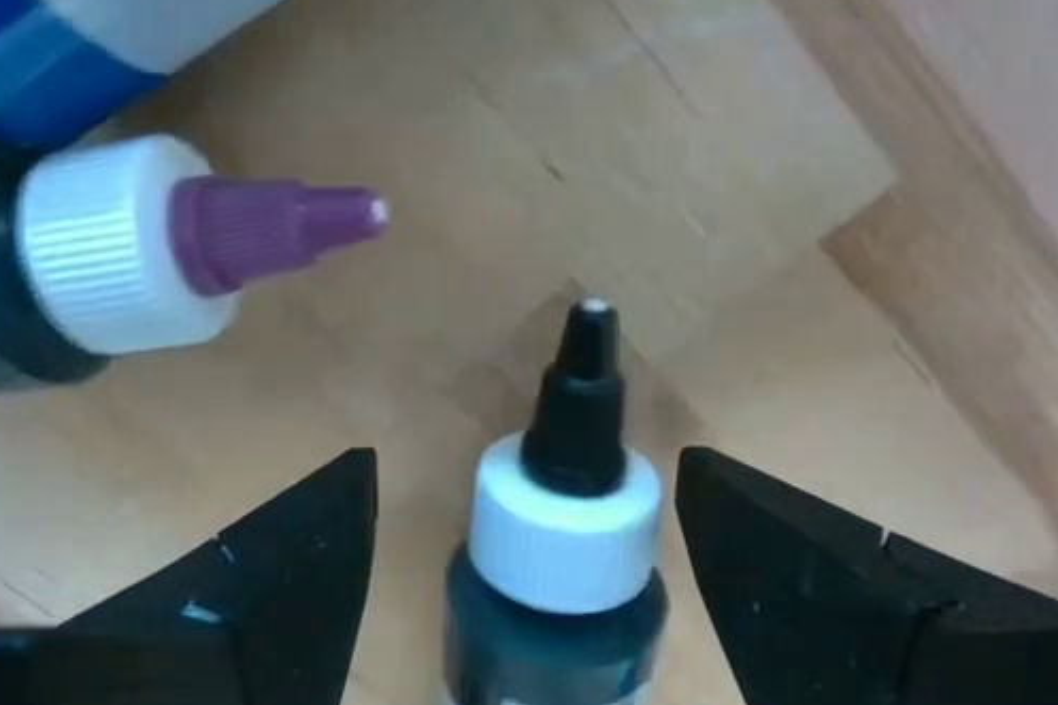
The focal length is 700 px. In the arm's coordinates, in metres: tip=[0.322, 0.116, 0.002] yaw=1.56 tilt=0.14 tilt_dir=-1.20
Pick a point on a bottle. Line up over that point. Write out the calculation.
Bottle: at (558, 605)
Going straight down, the gripper lands at: (545, 487)
Offset right in the image ≈ 0.003 m
Offset up in the image ≈ -0.006 m
Image right, in the arm's axes = (cos(yaw), sin(yaw)) = (cos(1.56), sin(1.56)) = (0.011, 1.000)
Image up, in the arm's axes = (-sin(yaw), cos(yaw)) = (-1.000, 0.011)
Move = offset right · image right + offset up · image up = 0.003 · (0.011, 1.000) + (-0.006) · (-1.000, 0.011) = (0.006, 0.003) m
Goal = tip + move = (0.322, 0.116) + (0.006, 0.003) = (0.328, 0.119) m
Length of the move = √(0.006² + 0.003²) = 0.007 m
Lined up before moving (within 0.02 m)? 0.007 < 0.02, so yes
